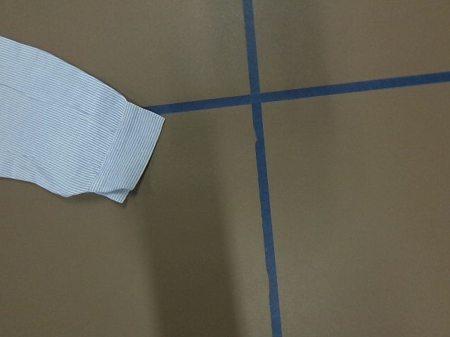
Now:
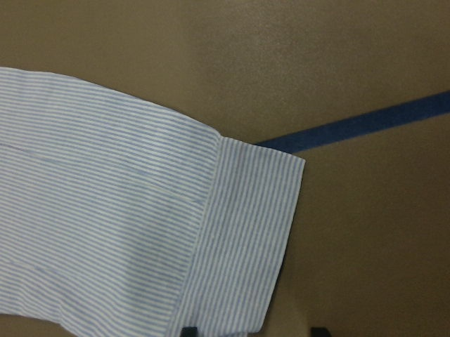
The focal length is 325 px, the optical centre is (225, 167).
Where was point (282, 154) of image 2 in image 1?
[154, 114]
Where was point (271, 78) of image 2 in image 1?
[155, 76]
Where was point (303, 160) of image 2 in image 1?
[164, 118]
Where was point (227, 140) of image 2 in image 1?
[129, 103]
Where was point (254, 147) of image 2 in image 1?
[141, 109]
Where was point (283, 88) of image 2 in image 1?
[160, 82]
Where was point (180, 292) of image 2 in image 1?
[98, 171]
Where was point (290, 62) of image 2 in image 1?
[165, 70]
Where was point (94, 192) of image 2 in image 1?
[58, 119]
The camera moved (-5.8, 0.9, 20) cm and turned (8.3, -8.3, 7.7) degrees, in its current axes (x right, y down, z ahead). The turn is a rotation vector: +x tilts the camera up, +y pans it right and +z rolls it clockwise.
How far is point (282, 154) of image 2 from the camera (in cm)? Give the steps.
Same point in image 1: (154, 114)
Lens distortion: small
With the camera's turn undone = (154, 114) rotated by (-8.3, 8.3, -7.7) degrees = (199, 169)
Disparity in x = 199 - 282 = -83 px
Pixels from centre = 199 - 225 = -26 px
Depth = (focal length * move right - pixels from centre * move ahead) / disparity = (325 * (-5.8) - (-26) * 20) / (-83) = (-1885 - (-520)) / (-83) = -1365 / (-83) = 16.4 cm
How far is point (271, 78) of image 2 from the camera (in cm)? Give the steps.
Same point in image 1: (155, 76)
Lens distortion: small
With the camera's turn undone = (155, 76) rotated by (-8.3, 8.3, -7.7) degrees = (196, 133)
Disparity in x = 196 - 271 = -75 px
Pixels from centre = 196 - 225 = -29 px
Depth = (focal length * move right - pixels from centre * move ahead) / disparity = (325 * (-5.8) - (-29) * 20) / (-75) = (-1885 - (-580)) / (-75) = -1305 / (-75) = 17.4 cm
